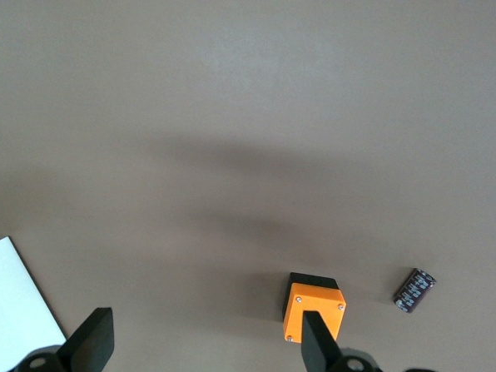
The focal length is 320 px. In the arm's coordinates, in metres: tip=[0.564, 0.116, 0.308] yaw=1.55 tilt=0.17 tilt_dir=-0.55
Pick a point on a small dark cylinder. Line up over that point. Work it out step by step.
Small dark cylinder: at (414, 290)
Where the gripper would land: (240, 186)
Gap right in the image ≈ 0.252 m
Gap up in the image ≈ -0.149 m
Image right, in the arm's axes = (cos(yaw), sin(yaw)) = (cos(1.55), sin(1.55)) = (0.021, 1.000)
Image up, in the arm's axes = (-sin(yaw), cos(yaw)) = (-1.000, 0.021)
Move = gap right × image right + gap up × image up = 0.252 × (0.021, 1.000) + (-0.149) × (-1.000, 0.021) = (0.154, 0.249) m
New position = tip + move = (0.564, 0.116) + (0.154, 0.249) = (0.718, 0.365) m
Distance to move = √(0.154² + 0.249²) = 0.293 m
Lined up already (within 0.02 m)? 0.293 ≥ 0.02, so no
